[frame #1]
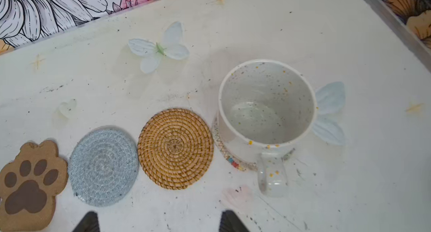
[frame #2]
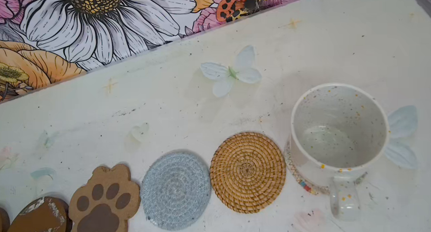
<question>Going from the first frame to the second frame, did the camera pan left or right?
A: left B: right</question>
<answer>A: left</answer>
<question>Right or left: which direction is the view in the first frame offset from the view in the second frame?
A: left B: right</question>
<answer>B: right</answer>
